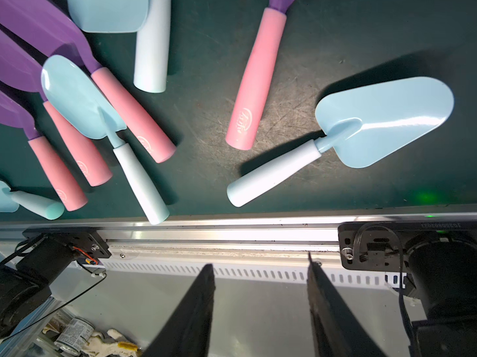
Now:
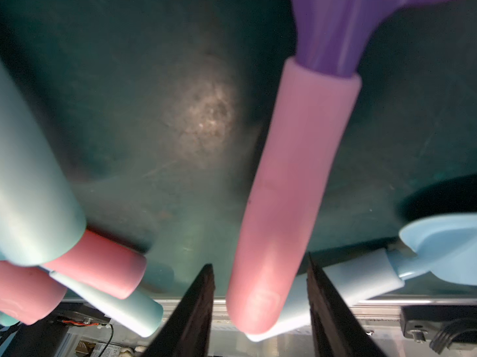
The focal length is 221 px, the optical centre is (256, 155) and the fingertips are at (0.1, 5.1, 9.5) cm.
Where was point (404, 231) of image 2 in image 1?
[316, 109]
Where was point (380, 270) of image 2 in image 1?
[308, 147]
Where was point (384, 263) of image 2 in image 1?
[310, 142]
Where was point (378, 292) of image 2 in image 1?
[306, 160]
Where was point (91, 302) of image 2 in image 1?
[128, 174]
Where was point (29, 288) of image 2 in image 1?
[95, 159]
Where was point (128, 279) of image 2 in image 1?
[166, 148]
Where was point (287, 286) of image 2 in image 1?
[256, 120]
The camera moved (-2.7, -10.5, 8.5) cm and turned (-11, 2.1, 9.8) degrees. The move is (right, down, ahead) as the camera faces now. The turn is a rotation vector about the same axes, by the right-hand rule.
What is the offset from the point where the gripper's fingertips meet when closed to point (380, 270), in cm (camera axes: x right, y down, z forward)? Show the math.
In image 1: (308, 147)
Lens distortion: small
With the camera's turn undone = (308, 147) rotated by (11, -2.1, -9.8) degrees = (295, 96)
Disparity in y = 96 - 270 = -174 px
Pixels from centre = 96 - 155 = -59 px
Depth = (focal length · move down - pixels from centre · move ahead) / disparity = (221 · (-10.5) - (-59) · 8.5) / (-174) = (-2320.5 - (-501.5)) / (-174) = -1819 / (-174) = 10.5 cm
Right of the camera ≈ 5.9 cm
Down from the camera ≈ 5.1 cm
Offset = (right, down, depth) - fingertips = (5.9, 5.1, 10.5) - (0.1, 5.1, 9.5) = (5.8, 0.0, 1.0) cm
Would closing now pinch that exact spot? no
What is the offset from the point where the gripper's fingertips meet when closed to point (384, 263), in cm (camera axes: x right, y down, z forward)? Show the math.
In image 1: (310, 142)
Lens distortion: small
With the camera's turn undone = (310, 142) rotated by (11, -2.1, -9.8) degrees = (296, 90)
Disparity in y = 90 - 263 = -173 px
Pixels from centre = 90 - 155 = -65 px
Depth = (focal length · move down - pixels from centre · move ahead) / disparity = (221 · (-10.5) - (-65) · 8.5) / (-173) = (-2320.5 - (-552.5)) / (-173) = -1768 / (-173) = 10.2 cm
Right of the camera ≈ 5.9 cm
Down from the camera ≈ 4.7 cm
Offset = (right, down, depth) - fingertips = (5.9, 4.7, 10.2) - (0.1, 5.1, 9.5) = (5.8, -0.4, 0.7) cm
Would closing now pinch that exact spot? no
